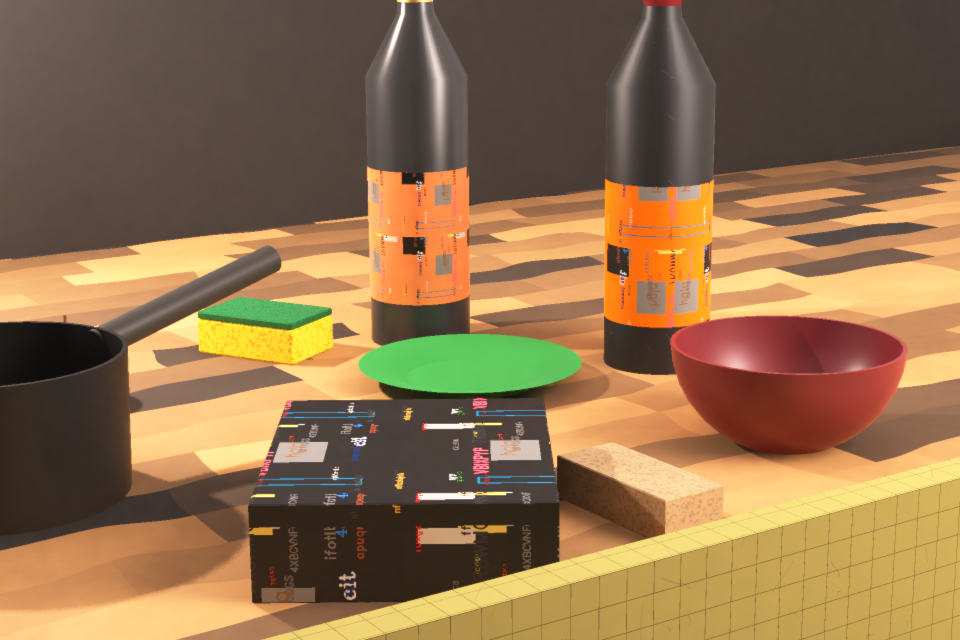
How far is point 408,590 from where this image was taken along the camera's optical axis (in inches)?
36.08

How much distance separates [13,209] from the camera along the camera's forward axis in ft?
6.00

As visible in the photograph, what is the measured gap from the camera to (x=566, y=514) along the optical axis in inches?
41.31

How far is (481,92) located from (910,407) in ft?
3.25

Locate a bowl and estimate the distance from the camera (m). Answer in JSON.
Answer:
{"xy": [787, 398], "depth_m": 1.106}

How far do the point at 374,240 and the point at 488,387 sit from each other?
20.2cm

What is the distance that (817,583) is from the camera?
0.70 metres

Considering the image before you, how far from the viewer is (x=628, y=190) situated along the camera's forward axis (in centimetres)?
133.4

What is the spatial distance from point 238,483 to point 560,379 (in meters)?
0.29

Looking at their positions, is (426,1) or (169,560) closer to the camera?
(169,560)

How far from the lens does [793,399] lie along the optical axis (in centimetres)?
110.5

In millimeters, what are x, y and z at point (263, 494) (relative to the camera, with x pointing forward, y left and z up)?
(919, 120, -96)

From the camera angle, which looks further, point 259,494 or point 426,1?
point 426,1

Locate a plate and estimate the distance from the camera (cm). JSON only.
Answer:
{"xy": [469, 365], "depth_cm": 137.8}

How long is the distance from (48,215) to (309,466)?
986mm

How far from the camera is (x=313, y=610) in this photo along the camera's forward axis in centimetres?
90.9

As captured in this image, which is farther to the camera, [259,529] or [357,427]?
[357,427]

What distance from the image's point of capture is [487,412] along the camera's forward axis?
1065 mm

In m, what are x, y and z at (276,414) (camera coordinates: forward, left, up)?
(1.262, 0.154, -0.072)
